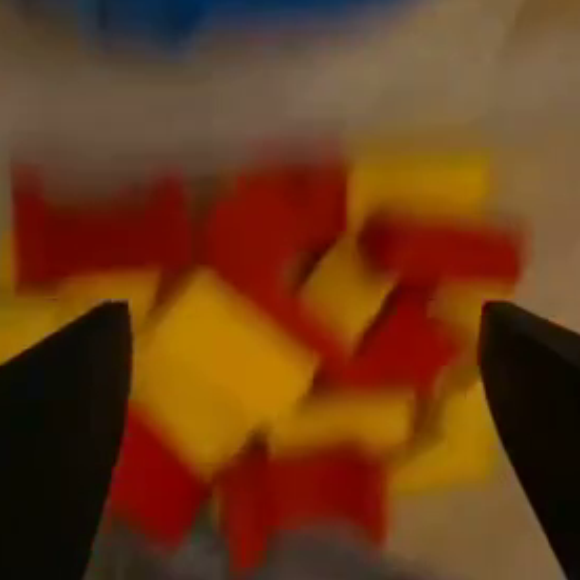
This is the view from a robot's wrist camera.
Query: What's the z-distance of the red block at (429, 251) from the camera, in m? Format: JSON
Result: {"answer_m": 0.267}
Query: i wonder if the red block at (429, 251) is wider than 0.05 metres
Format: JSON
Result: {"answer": false}
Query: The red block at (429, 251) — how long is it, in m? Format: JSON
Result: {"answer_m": 0.068}
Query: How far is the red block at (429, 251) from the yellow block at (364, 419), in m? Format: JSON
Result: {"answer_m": 0.075}
